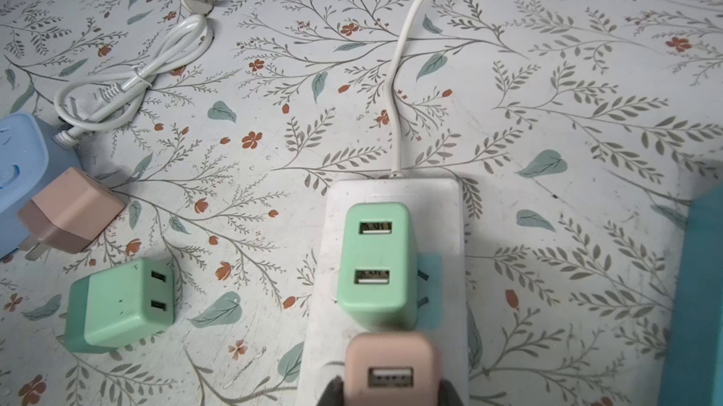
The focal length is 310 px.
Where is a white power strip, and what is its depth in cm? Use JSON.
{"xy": [430, 197], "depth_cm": 16.9}
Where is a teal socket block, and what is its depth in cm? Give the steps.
Location: (122, 306)
Edge pixels: (105, 270), (130, 342)
Size in the image = √((130 - 105)² + (342 - 270)²) = 76 px
True size ≈ 4.3 cm
Depth = focal length × true size / size in the image = 310 × 4.3 / 76 = 17.5 cm
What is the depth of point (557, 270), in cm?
17.4
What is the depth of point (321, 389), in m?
0.137
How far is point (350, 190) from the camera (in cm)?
17.7
